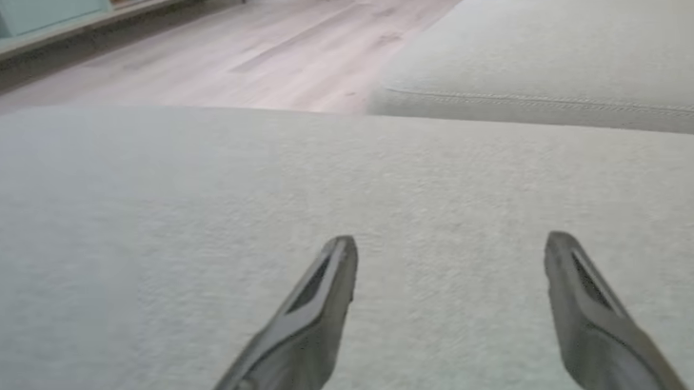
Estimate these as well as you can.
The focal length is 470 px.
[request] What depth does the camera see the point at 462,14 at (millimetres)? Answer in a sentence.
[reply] From where the picture was taken, the point at 462,14 is about 772 mm away.
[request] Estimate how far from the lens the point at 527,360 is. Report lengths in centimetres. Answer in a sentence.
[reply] The range from the camera to the point at 527,360 is 17.0 cm.
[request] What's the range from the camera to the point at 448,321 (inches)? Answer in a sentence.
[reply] Measured from the camera, the point at 448,321 is 7.6 in away.
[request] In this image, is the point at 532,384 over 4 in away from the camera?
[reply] Yes
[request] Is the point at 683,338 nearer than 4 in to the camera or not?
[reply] No
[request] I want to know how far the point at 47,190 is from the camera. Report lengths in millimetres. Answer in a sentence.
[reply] In camera coordinates, the point at 47,190 has a depth of 365 mm.
